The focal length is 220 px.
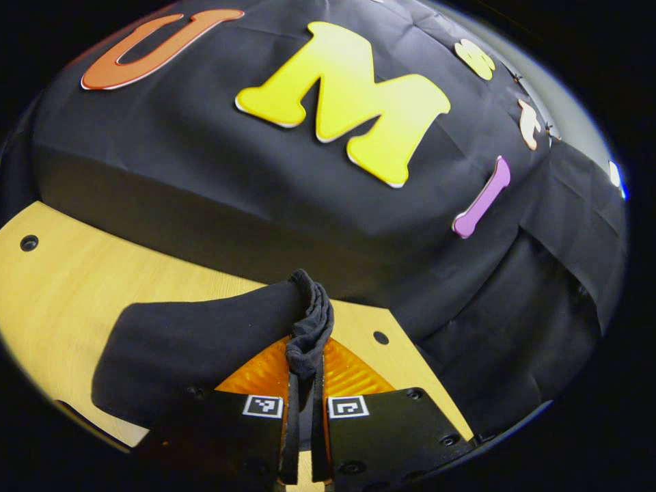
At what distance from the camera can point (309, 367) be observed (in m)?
0.094

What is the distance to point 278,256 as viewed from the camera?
16.68 inches

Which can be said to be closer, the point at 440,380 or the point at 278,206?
the point at 278,206

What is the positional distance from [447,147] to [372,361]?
0.560 meters

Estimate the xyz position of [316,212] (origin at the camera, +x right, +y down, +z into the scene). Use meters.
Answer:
(-0.019, -0.066, 0.378)

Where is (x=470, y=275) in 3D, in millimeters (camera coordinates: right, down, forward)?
(508, 112, 654)

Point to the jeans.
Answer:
(197,342)

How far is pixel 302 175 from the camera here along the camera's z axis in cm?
33.0

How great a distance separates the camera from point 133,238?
29.9 centimetres

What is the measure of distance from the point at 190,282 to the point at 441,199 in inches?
21.70

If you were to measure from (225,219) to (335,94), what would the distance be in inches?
11.63

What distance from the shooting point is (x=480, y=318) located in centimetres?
66.7

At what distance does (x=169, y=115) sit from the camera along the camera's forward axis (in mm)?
203

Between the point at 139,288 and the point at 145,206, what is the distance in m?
0.158

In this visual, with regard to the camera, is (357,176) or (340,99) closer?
(340,99)

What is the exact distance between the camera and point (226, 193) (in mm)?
309

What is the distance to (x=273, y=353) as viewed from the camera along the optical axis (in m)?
0.106

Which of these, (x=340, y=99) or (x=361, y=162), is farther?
(x=361, y=162)
